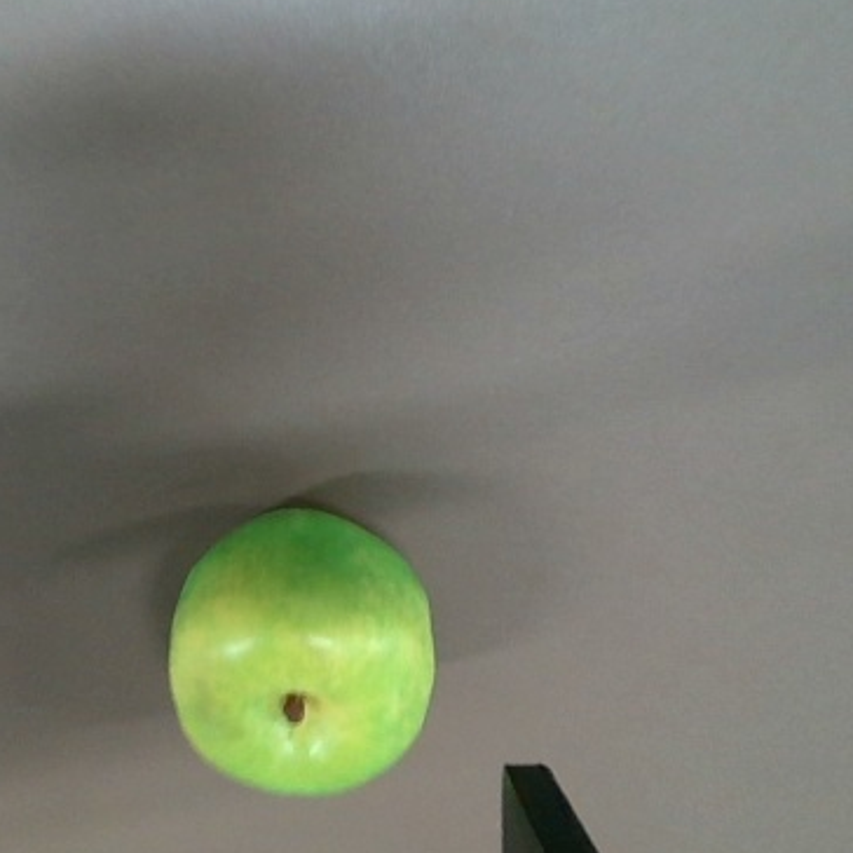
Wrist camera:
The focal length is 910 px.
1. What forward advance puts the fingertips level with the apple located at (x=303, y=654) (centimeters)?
8.9
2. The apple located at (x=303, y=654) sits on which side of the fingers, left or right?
right
